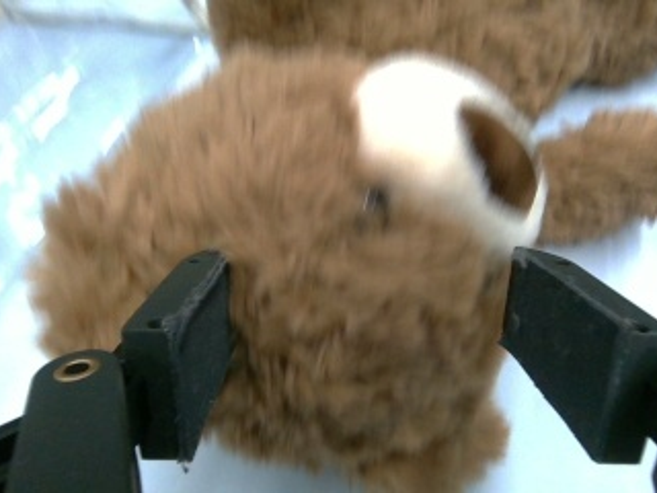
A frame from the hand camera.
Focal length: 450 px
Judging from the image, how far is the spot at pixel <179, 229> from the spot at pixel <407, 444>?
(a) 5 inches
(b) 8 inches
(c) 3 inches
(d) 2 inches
(c)

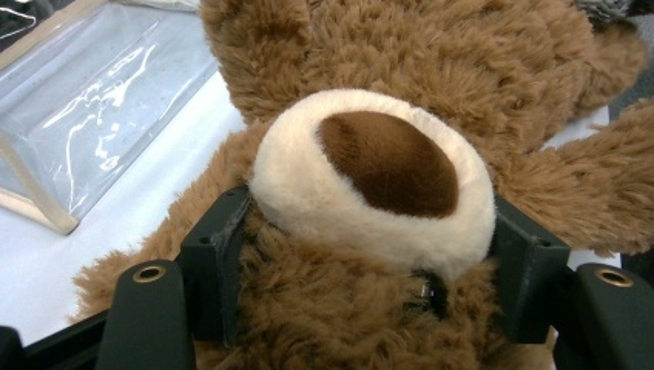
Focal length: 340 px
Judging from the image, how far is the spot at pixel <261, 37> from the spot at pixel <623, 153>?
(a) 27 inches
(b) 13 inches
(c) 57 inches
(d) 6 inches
(d)

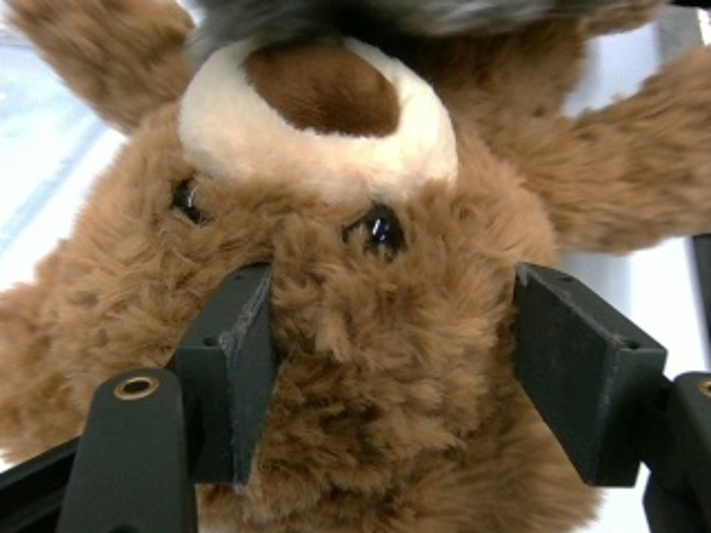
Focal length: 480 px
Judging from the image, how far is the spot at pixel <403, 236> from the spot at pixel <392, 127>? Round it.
1 inch

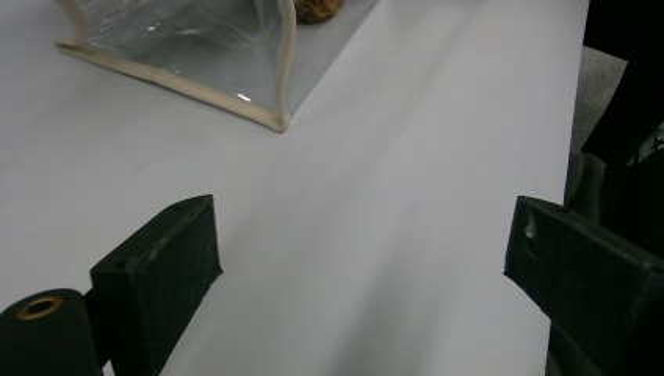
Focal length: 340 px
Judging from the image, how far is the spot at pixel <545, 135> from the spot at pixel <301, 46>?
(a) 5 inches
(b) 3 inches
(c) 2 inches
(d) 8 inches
(d)

